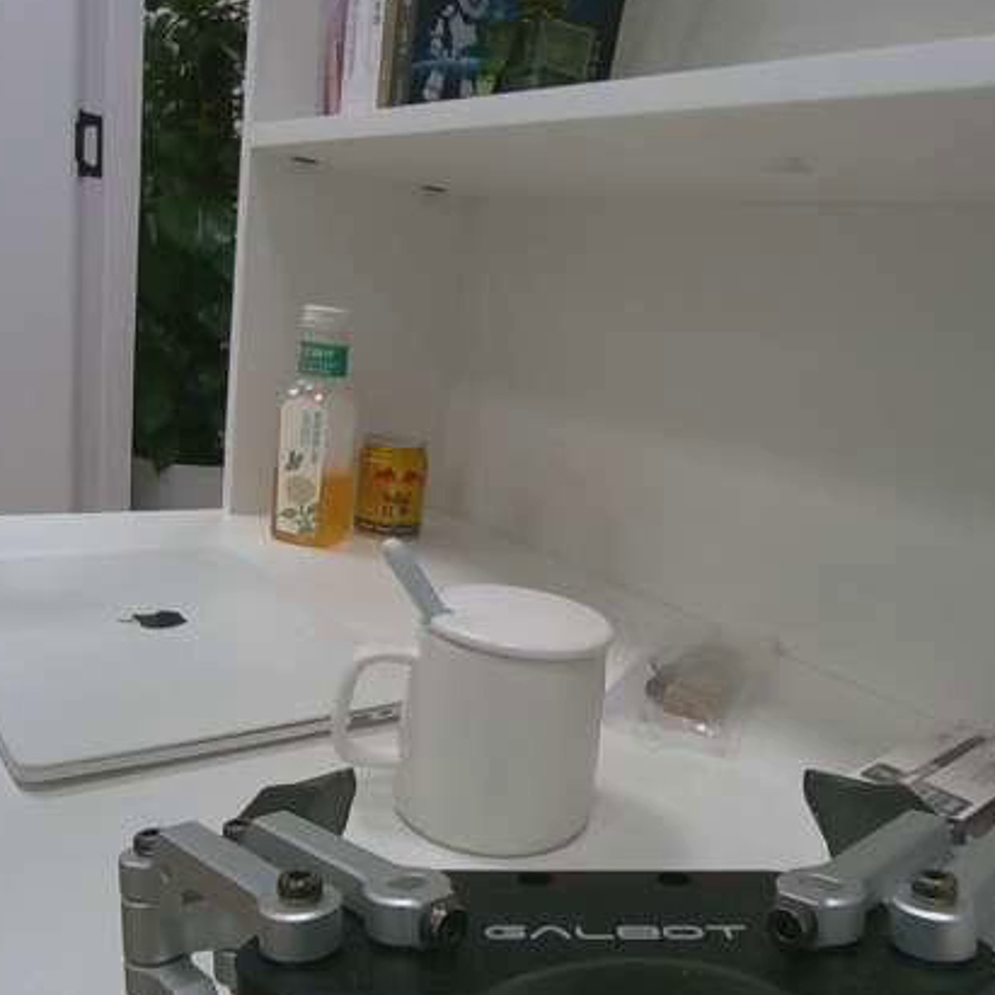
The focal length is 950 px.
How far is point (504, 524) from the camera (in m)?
0.967
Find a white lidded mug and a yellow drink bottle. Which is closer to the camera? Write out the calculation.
White lidded mug: at (495, 727), depth ≈ 38.9 cm
Yellow drink bottle: at (318, 429), depth ≈ 79.7 cm
Comparison: 38.9 < 79.7
Answer: white lidded mug
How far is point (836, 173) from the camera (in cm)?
54.8
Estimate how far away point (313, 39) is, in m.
0.820
